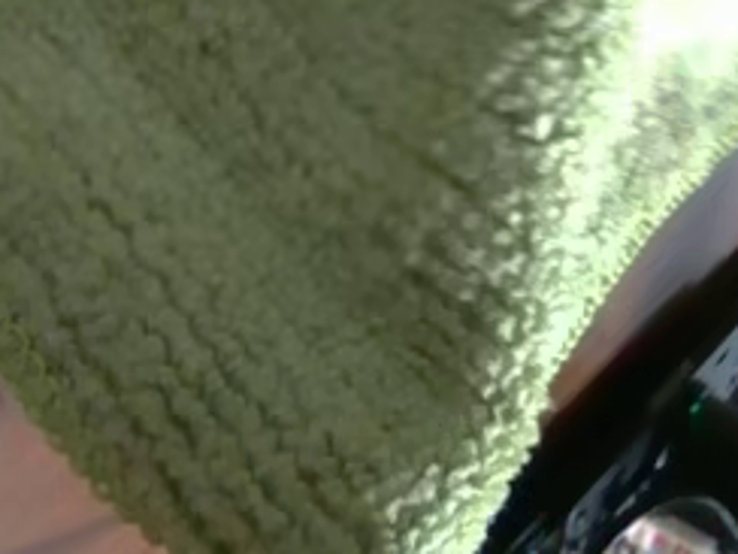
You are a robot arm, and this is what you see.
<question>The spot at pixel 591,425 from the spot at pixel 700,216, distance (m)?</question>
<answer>roughly 0.122 m</answer>
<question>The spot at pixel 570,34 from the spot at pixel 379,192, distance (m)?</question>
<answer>roughly 0.023 m</answer>
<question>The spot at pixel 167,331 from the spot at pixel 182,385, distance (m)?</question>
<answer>roughly 0.005 m</answer>
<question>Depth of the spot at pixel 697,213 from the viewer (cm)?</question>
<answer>roughly 48.6 cm</answer>
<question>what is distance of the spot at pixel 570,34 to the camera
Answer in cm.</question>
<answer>roughly 8.9 cm</answer>
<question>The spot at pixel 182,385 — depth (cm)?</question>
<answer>roughly 7.6 cm</answer>
